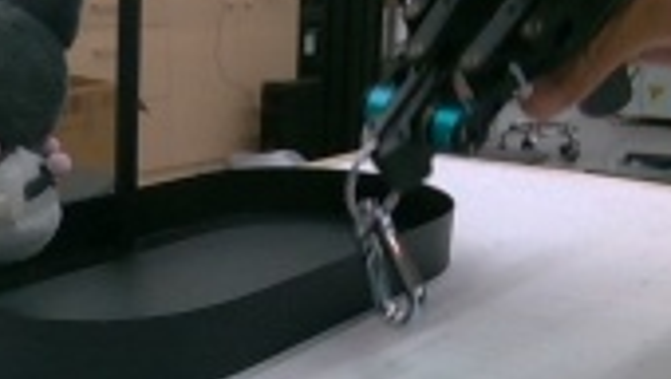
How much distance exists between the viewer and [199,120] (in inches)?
134.30

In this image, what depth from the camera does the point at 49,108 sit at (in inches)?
13.24

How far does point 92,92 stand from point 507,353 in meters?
2.018

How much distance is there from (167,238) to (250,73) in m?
3.142

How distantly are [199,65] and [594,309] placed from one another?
3.088m

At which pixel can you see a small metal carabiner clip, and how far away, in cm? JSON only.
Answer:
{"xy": [384, 250], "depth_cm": 32.4}

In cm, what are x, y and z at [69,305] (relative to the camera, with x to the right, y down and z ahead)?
(-12.0, 5.2, 37.1)

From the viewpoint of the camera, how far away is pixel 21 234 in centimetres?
33.6

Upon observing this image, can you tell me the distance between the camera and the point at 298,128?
11.210 ft

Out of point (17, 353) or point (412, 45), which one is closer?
point (17, 353)

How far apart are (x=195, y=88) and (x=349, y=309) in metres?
3.082

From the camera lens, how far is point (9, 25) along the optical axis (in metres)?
0.323

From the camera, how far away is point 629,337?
37.3cm

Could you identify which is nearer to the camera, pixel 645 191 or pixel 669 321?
pixel 669 321

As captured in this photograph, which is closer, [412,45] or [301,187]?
[412,45]

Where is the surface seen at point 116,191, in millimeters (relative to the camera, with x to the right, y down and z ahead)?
(-115, 1, 441)

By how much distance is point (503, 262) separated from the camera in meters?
0.469

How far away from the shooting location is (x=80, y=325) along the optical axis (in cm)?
27.6

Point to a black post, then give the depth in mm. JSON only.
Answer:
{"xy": [132, 69], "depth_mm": 427}
